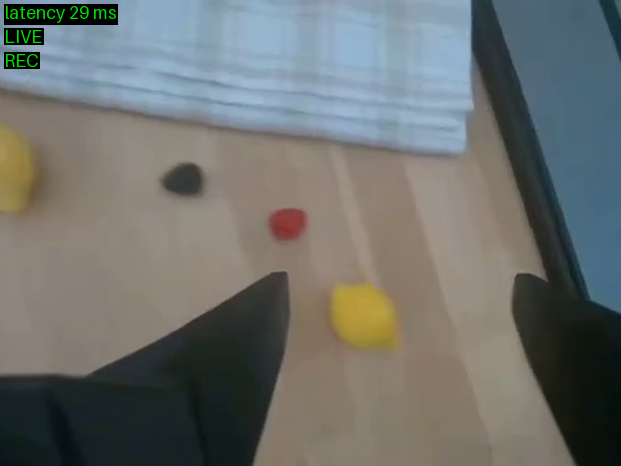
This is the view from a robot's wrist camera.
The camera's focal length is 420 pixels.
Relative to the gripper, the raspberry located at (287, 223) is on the left.
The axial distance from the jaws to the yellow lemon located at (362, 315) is 6.1 in.
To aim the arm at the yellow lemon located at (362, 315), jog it 0.2 in left and 4.0 in down.
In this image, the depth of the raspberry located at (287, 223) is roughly 11.8 in.
